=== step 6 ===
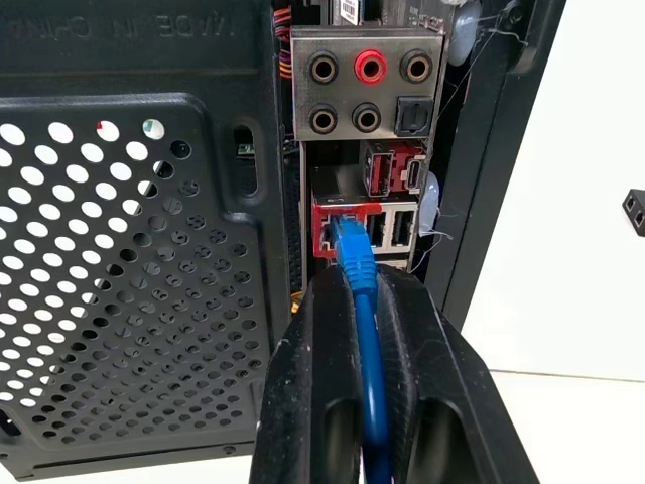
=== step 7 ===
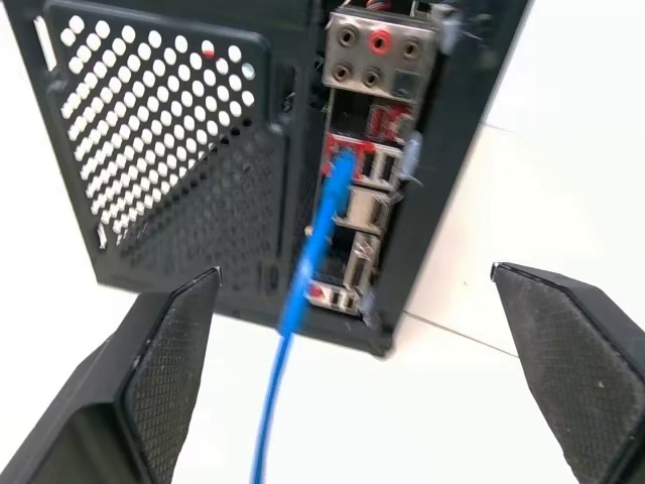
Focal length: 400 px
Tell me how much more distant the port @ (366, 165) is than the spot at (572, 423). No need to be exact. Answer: 10 centimetres
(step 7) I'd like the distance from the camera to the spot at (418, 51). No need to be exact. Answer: 14 centimetres
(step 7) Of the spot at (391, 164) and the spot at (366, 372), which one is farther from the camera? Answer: the spot at (366, 372)
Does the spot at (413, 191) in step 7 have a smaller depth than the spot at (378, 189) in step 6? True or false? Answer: false
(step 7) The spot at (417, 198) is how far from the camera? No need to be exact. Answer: 18 centimetres
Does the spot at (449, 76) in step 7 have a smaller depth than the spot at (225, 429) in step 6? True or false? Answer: true
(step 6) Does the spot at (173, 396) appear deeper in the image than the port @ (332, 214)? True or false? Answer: true
